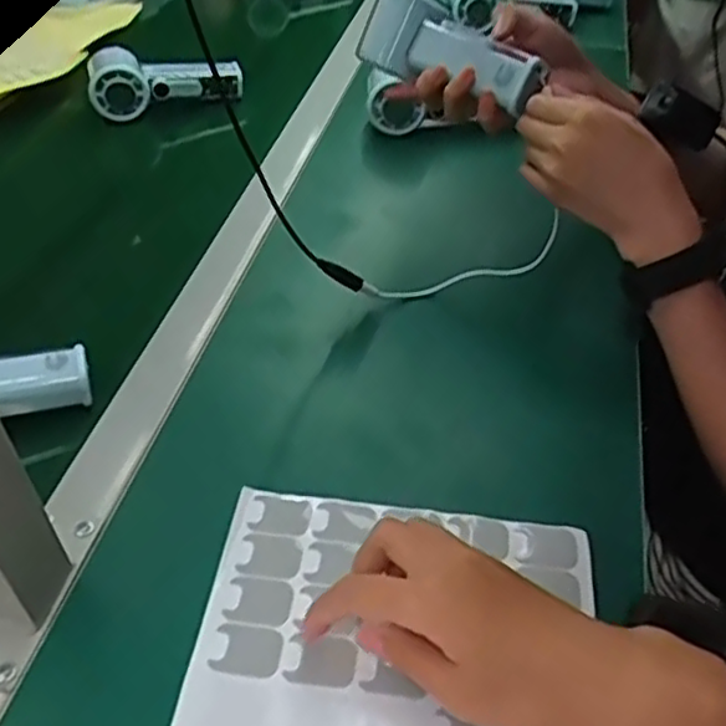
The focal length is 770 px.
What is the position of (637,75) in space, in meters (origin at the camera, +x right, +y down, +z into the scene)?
(0.457, -0.480, 1.287)

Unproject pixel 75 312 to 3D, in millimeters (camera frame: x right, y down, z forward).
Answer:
(-234, -41, 627)

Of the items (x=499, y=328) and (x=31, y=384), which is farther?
(x=499, y=328)

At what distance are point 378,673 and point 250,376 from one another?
232mm

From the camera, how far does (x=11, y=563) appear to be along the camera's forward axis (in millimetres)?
359

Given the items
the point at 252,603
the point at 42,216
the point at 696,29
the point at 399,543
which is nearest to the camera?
the point at 399,543

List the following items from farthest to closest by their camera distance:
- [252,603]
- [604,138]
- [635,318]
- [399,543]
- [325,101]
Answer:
1. [325,101]
2. [635,318]
3. [604,138]
4. [252,603]
5. [399,543]

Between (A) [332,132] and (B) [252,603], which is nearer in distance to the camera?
(B) [252,603]

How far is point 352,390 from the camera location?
1.716 ft

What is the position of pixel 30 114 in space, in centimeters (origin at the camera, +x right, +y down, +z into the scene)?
(-33.3, -24.8, 77.3)

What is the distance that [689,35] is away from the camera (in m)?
1.12

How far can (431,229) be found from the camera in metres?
0.67

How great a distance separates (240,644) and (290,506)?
8.3 cm

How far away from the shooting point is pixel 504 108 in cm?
51.9

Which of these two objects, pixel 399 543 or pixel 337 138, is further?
pixel 337 138

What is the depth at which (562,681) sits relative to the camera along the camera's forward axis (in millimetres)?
309

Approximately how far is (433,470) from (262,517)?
110 millimetres

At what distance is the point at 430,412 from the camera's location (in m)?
0.51

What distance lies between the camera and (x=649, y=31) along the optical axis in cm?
123.1

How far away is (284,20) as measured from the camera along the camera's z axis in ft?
3.44

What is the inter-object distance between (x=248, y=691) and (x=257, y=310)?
0.27 m

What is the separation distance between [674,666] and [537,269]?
30.2 centimetres

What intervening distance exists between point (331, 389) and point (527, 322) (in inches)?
5.65
